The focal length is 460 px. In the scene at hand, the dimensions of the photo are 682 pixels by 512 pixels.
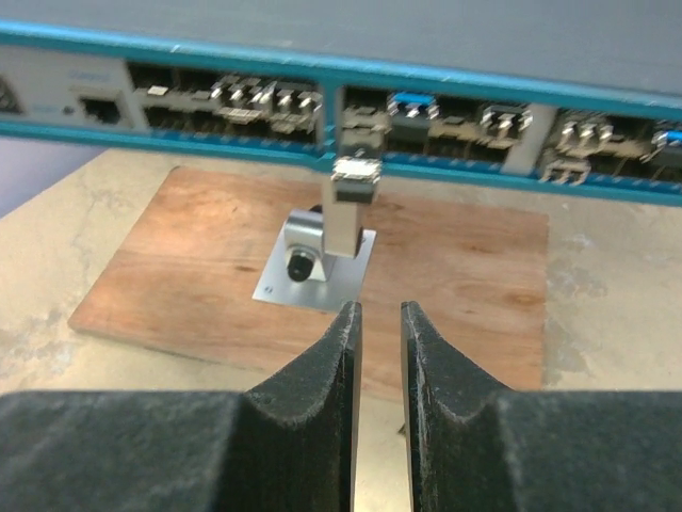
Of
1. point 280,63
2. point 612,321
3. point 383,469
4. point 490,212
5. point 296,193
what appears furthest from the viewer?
point 296,193

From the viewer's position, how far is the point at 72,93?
0.155 meters

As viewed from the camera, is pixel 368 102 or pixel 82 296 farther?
pixel 82 296

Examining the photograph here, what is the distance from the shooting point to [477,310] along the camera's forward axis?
0.410 metres

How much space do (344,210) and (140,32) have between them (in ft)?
0.774

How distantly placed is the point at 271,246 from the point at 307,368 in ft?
1.295

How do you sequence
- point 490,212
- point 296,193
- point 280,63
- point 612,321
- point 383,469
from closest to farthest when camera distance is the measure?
point 280,63 → point 383,469 → point 612,321 → point 490,212 → point 296,193

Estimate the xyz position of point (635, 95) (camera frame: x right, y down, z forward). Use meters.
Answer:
(0.086, -0.047, 0.128)

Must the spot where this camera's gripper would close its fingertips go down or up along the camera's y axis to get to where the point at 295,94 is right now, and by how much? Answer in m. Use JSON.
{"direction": "up", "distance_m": 0.076}

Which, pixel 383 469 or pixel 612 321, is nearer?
pixel 383 469

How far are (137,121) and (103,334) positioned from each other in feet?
1.148

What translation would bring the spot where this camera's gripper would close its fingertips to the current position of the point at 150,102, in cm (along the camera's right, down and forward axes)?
(-7.3, -7.7, 0.6)

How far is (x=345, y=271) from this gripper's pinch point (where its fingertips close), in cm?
30.3

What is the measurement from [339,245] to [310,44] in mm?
267

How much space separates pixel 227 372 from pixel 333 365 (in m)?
0.346

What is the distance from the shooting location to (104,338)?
1.505 ft

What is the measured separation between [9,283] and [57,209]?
102 millimetres

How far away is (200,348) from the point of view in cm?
42.8

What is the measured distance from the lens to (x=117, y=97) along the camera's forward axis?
6.09 inches

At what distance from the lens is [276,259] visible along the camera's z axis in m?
0.470

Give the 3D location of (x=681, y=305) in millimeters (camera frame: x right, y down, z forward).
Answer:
(315, 46, 396)

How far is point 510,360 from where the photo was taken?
1.247ft

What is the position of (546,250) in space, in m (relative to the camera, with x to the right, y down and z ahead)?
(0.203, -0.006, 0.440)

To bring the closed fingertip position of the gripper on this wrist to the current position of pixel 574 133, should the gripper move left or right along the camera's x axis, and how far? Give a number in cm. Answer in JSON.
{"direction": "right", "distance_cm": 5.9}

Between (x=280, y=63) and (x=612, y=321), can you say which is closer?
(x=280, y=63)

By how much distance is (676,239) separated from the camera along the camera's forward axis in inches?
17.21

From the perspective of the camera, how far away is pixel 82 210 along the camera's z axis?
1.858 ft
